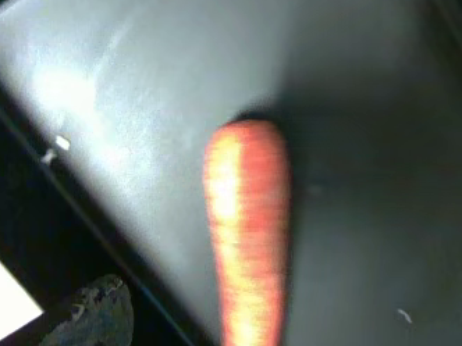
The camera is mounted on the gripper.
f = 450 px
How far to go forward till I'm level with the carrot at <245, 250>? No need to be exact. Estimated 6 cm.
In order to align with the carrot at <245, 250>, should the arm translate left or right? The answer is left.
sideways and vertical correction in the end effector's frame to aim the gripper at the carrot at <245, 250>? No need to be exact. It's 2 cm to the left and 4 cm down in the gripper's frame.
